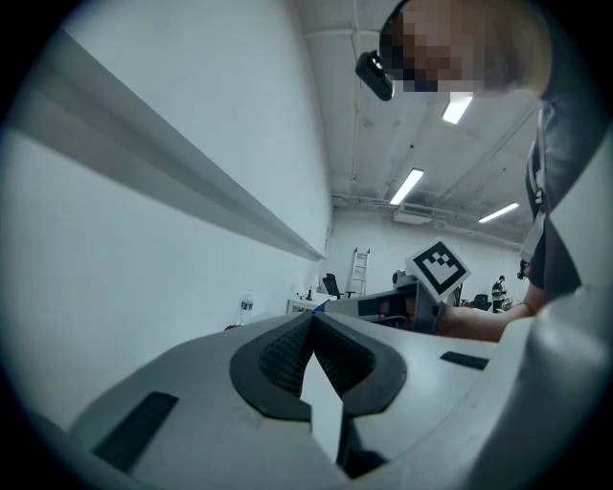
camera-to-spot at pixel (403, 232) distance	410 cm.
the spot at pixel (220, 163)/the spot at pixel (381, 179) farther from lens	The spot at pixel (381, 179).
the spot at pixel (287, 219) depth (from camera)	87 cm.
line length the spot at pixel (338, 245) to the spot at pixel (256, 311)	362 cm.
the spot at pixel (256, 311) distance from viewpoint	100 cm.
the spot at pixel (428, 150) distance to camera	167 cm.
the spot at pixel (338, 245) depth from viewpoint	433 cm.
